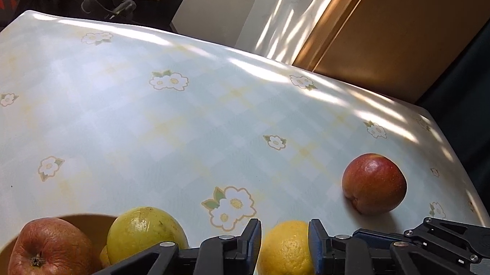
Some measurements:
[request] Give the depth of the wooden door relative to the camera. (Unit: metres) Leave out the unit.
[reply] 0.416
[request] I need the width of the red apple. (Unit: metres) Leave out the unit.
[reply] 0.063
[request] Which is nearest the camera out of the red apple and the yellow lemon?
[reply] yellow lemon
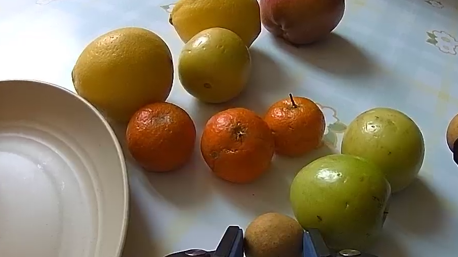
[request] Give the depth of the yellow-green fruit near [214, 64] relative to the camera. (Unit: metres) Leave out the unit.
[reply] 0.225
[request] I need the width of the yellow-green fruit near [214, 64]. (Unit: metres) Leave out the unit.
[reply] 0.046
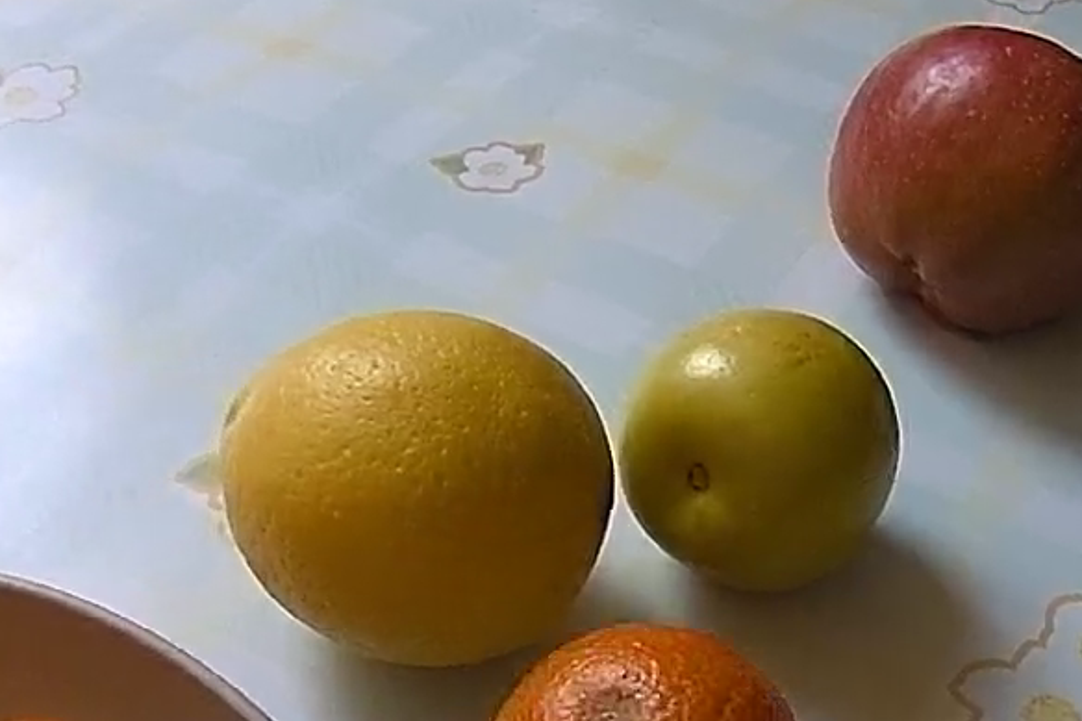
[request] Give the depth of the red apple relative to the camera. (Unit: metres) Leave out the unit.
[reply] 0.257
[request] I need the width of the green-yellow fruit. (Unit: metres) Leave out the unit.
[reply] 0.046
